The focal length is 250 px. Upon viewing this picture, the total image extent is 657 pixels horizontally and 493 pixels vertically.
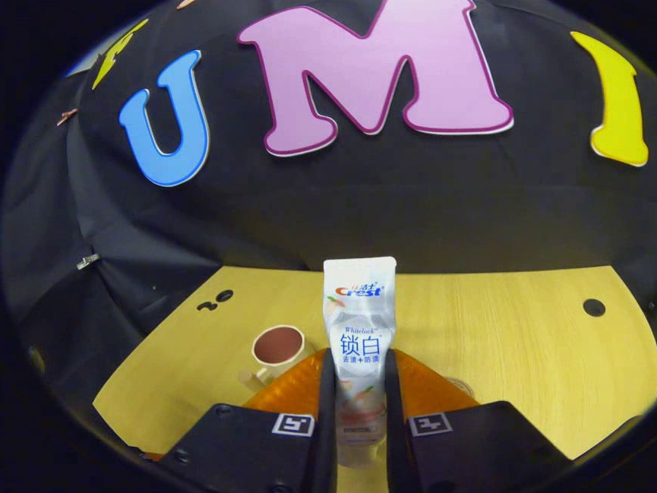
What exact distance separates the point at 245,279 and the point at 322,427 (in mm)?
624

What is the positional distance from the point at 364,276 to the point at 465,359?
28.8cm

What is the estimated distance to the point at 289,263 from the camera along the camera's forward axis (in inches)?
23.22

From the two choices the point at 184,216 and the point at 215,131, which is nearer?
the point at 215,131

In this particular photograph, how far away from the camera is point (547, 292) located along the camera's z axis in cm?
32.7

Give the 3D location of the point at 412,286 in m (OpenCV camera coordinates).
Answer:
(0.174, 0.094, 0.482)

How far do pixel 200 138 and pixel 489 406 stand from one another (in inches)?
20.49

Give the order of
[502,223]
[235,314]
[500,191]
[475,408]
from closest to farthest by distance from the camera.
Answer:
[475,408] < [500,191] < [502,223] < [235,314]

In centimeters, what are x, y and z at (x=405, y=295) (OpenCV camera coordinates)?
(15.3, 11.1, 46.3)

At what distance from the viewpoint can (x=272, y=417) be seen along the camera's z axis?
0.214 ft

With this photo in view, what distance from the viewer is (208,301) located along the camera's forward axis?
585 mm

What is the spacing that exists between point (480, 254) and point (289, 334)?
0.375 metres

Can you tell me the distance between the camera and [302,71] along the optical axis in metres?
0.257

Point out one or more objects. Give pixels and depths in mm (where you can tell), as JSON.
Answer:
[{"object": "coaster", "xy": [459, 384]}, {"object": "cup", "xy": [276, 346], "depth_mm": 324}, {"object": "black cloth wall", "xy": [357, 216], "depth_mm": 422}, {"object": "white toothpaste tube", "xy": [359, 323], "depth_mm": 129}]

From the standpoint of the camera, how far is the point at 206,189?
46.0cm

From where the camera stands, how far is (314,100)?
0.942 ft

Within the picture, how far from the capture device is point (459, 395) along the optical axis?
0.075 meters

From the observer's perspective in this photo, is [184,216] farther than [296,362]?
Yes
